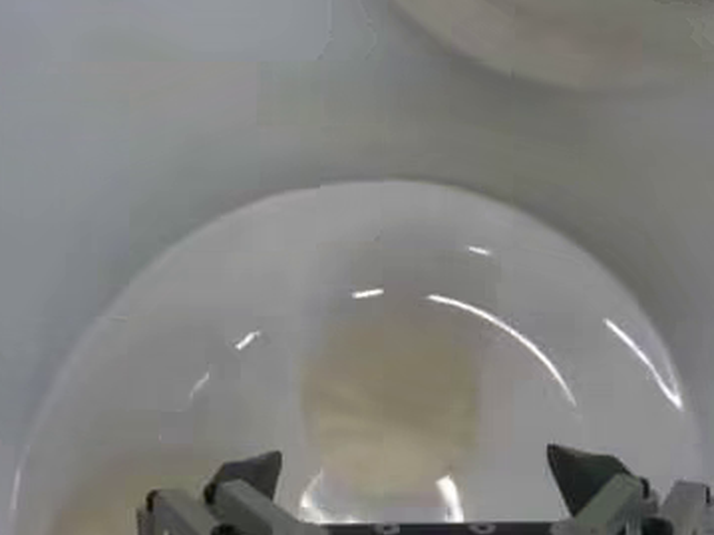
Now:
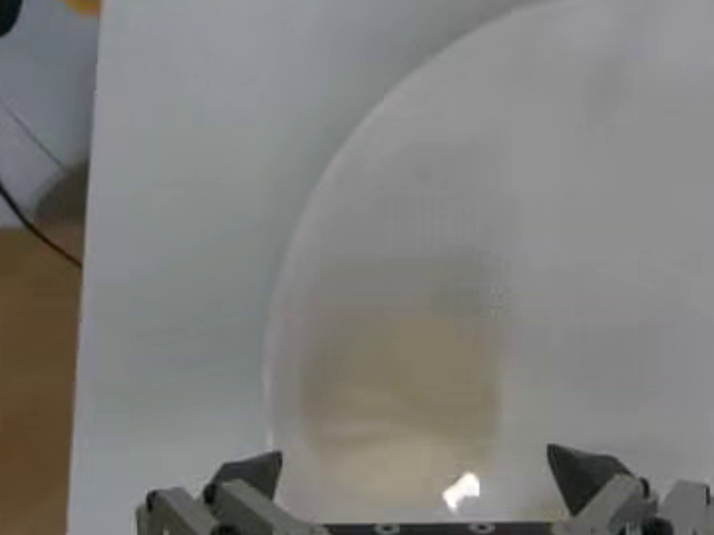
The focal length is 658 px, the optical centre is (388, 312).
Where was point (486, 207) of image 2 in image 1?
[247, 371]
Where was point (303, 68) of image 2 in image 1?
[77, 233]
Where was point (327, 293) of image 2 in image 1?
[80, 454]
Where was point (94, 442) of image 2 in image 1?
out of view
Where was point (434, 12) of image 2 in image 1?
[208, 187]
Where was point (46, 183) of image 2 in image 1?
out of view
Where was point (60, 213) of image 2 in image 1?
out of view
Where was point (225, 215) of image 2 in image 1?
out of view
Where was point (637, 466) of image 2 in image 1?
out of view
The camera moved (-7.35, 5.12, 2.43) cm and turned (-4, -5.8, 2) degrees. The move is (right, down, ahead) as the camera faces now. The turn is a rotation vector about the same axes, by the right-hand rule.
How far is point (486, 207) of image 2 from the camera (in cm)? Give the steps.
Match in image 1: (247, 371)
Lens distortion: small
Without the rotation = (247, 371) rotated by (4, 5.8, -2) degrees = (317, 328)
Shift in x = 317 - 486 = -169 px
Pixels from centre = 317 - 388 = -71 px
Depth = (focal length * move right - pixels from centre * move ahead) / shift = (658 * (-7.35) - (-71) * 2.43) / (-169) = (-4836.3 - (-172.53)) / (-169) = -4663.77 / (-169) = 27.6 cm
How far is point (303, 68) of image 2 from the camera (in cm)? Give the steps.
Match in image 1: (77, 233)
Lens distortion: small
Without the rotation = (77, 233) rotated by (4, 5.8, -2) degrees = (149, 200)
Shift in x = 149 - 303 = -154 px
Pixels from centre = 149 - 388 = -239 px
Depth = (focal length * move right - pixels from centre * move ahead) / shift = (658 * (-7.35) - (-239) * 2.43) / (-154) = (-4836.3 - (-580.77)) / (-154) = -4255.53 / (-154) = 27.6 cm
